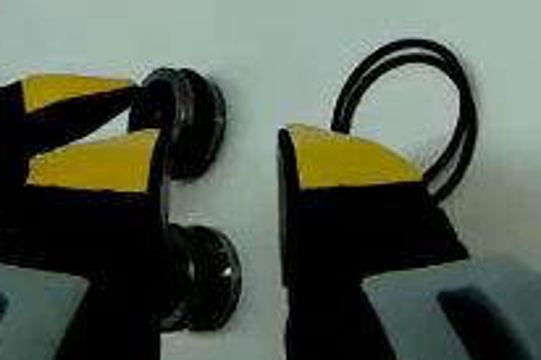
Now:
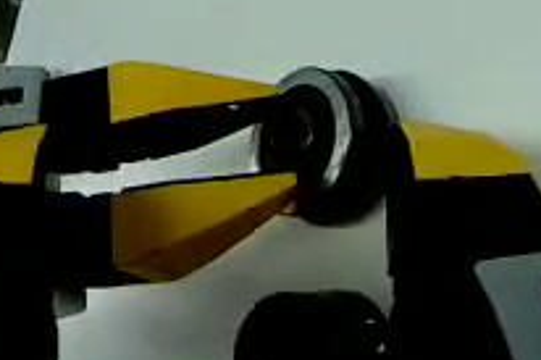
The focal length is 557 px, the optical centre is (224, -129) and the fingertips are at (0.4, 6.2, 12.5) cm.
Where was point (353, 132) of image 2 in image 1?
[188, 105]
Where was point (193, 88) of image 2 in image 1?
[81, 87]
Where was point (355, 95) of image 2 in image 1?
[190, 84]
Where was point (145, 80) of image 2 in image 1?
[49, 86]
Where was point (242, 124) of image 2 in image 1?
[118, 111]
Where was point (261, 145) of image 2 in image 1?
[133, 126]
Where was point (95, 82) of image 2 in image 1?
[13, 91]
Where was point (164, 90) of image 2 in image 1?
[61, 91]
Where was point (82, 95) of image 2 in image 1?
[4, 101]
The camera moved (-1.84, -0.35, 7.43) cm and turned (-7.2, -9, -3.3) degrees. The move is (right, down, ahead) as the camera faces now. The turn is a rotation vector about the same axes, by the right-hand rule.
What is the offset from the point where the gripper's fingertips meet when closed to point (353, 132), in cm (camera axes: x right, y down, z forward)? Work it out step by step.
In image 1: (188, 105)
Lens distortion: noticeable, but triangulation still works here
With the camera's turn undone = (188, 105) rotated by (7.2, 9, 3.3) degrees = (265, 27)
Disparity in y = 27 − 132 = -105 px
Pixels from centre = 27 − (-129) = 156 px
Depth = (focal length × move down − pixels from centre × move ahead) / disparity = (557 × (-0.35) − 156 × 7.43) / (-105) = (-194.95 − 1159.08) / (-105) = -1354.03 / (-105) = 12.9 cm
Right of the camera ≈ 3.4 cm
Down from the camera ≈ 6.7 cm
From the fingertips = (right, down, depth) − fingertips = (3.4, 6.7, 12.9) − (0.4, 6.2, 12.5) = (3.0, 0.5, 0.4) cm
Between the fingers? maybe
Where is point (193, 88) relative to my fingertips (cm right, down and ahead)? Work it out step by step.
In image 1: (81, 87)
Lens distortion: too large to triangulate
Estimated depth ≈ 14.7 cm
Right of the camera ≈ -0.9 cm
Down from the camera ≈ 6.0 cm
From the fingertips = (right, down, depth) − fingertips = (-0.9, 6.0, 14.7) − (0.4, 6.2, 12.5) = (-1.3, -0.2, 2.2) cm
Between the fingers? no
